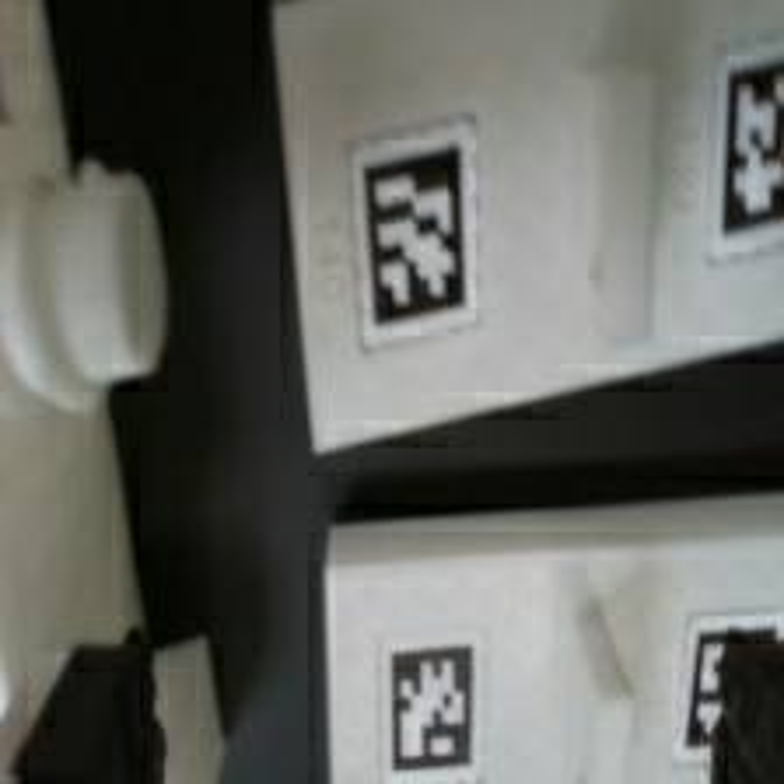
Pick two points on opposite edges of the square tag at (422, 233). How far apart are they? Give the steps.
True size ~ 2.4 cm
Edge pixels: (359, 237), (474, 231)
Size in the image = sqrt((474 - 359)**2 + (237 - 231)**2) = 115 px
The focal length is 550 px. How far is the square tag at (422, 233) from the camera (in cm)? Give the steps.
Depth = focal length * true size / size in the image = 550 * 2.4 / 115 = 11.5 cm
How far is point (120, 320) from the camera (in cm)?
8.9
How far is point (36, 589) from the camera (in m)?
0.101
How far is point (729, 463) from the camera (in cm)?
13.9
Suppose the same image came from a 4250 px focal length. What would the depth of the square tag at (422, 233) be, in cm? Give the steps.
Depth = focal length * true size / size in the image = 4250 * 2.4 / 115 = 88.7 cm
